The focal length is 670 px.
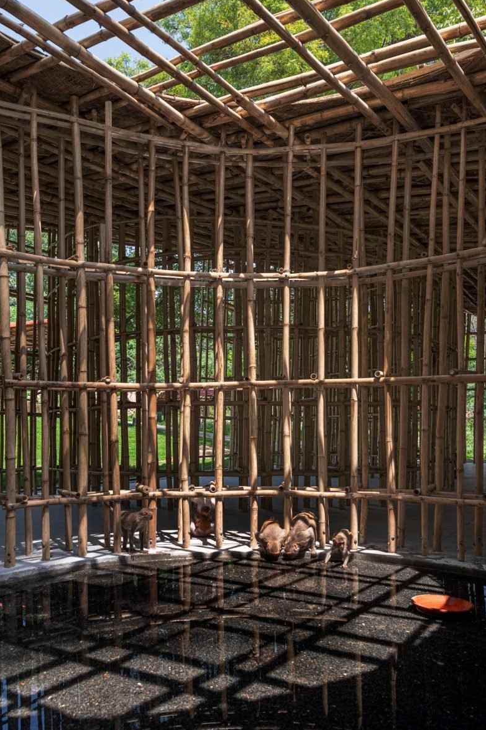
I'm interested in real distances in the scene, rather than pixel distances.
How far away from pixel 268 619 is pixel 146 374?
288cm

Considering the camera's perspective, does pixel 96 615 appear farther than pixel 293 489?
No

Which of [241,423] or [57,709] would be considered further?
[241,423]

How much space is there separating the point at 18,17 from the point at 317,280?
3.46m

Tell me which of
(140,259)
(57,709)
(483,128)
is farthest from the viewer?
(140,259)

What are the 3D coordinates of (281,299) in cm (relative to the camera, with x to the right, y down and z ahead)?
(61, -105, 1073)

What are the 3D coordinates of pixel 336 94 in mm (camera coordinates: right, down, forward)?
(843, -2432, 5995)

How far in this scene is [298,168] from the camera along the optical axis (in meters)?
7.18

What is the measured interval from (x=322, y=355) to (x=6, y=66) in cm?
378

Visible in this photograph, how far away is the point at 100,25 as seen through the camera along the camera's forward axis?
4.96 metres

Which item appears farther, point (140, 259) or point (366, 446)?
point (140, 259)

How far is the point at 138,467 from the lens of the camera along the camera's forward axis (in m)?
8.65

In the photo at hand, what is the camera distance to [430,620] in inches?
173

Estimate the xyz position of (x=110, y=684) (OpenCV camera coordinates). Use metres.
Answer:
(-0.66, 1.60, 3.38)

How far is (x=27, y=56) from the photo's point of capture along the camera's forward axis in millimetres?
5370

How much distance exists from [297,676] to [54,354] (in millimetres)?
6702

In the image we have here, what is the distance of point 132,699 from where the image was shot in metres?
3.21

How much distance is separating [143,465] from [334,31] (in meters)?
4.35

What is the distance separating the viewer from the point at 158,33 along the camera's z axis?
194 inches

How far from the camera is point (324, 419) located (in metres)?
6.55

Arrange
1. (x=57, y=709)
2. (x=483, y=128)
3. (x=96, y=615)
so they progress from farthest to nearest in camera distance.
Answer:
(x=483, y=128) → (x=96, y=615) → (x=57, y=709)

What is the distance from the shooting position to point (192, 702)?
10.5 feet

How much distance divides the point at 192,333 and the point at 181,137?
7.17 feet
